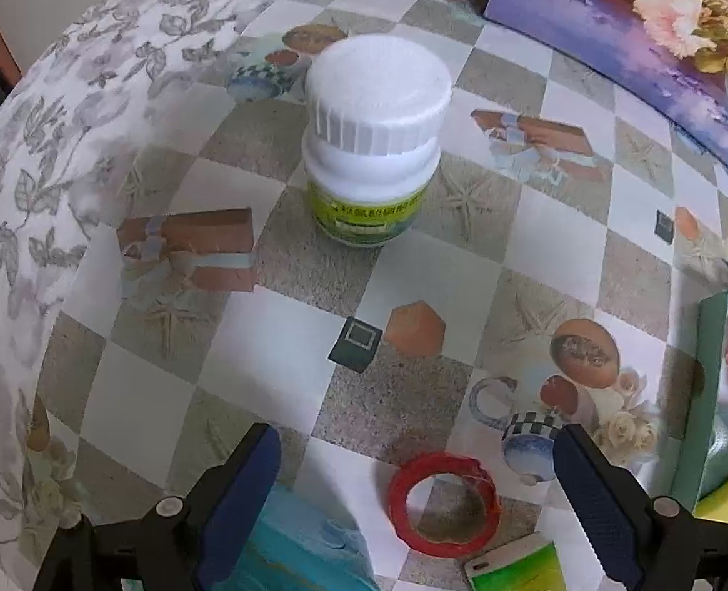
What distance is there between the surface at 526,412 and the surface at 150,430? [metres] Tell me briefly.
My estimate is 0.205 m.
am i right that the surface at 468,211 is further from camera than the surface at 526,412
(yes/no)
Yes.
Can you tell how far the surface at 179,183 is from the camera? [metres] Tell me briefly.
0.215 m, roughly.
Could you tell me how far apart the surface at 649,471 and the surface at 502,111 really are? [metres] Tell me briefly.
~0.267 m
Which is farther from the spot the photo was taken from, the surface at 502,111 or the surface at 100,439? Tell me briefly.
The surface at 502,111 is farther.
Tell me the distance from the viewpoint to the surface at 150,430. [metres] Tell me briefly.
About 0.176 m.
